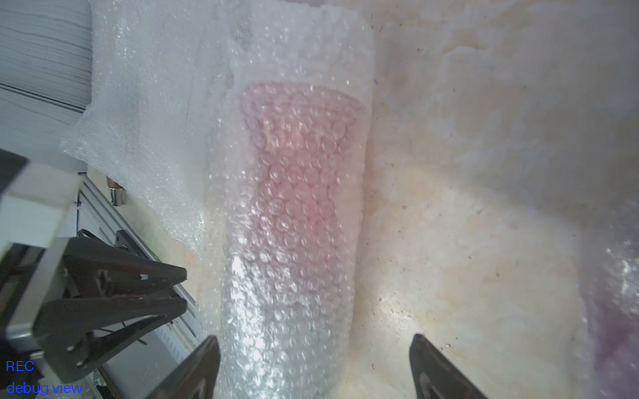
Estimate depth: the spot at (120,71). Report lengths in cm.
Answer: 39.1 cm.
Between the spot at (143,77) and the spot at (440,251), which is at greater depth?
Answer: The spot at (143,77).
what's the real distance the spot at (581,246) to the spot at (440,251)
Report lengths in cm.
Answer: 7.9 cm.
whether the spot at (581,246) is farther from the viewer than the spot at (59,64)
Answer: No.
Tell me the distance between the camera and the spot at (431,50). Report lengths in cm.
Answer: 17.0 cm.
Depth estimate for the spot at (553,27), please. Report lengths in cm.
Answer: 13.8 cm.
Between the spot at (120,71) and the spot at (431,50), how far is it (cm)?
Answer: 49.5 cm.
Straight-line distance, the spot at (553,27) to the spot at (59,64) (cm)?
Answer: 68.5 cm.
